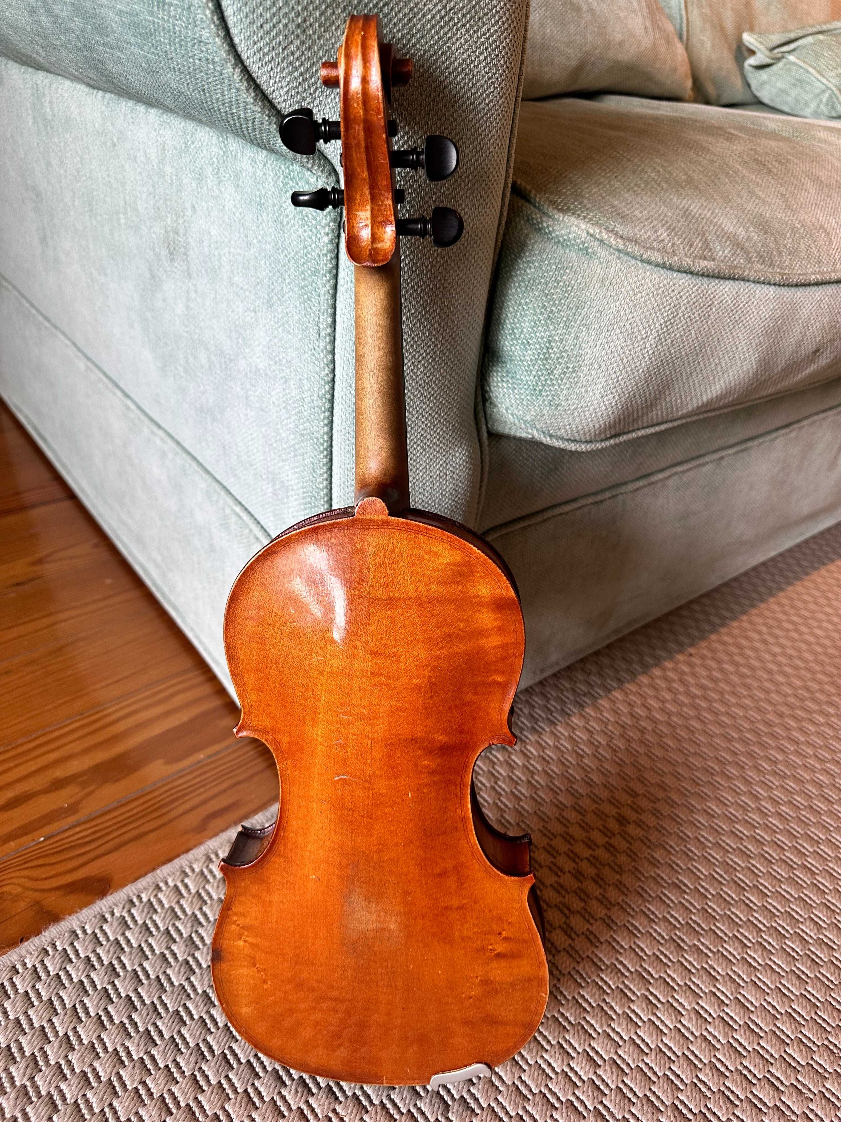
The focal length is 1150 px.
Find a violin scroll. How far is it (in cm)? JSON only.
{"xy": [371, 150], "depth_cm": 68.2}
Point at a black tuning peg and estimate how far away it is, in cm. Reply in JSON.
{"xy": [430, 158], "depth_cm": 68.5}
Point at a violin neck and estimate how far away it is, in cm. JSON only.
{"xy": [379, 386], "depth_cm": 75.9}
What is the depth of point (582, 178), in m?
0.93
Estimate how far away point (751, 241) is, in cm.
97.1
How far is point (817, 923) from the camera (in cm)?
108.6
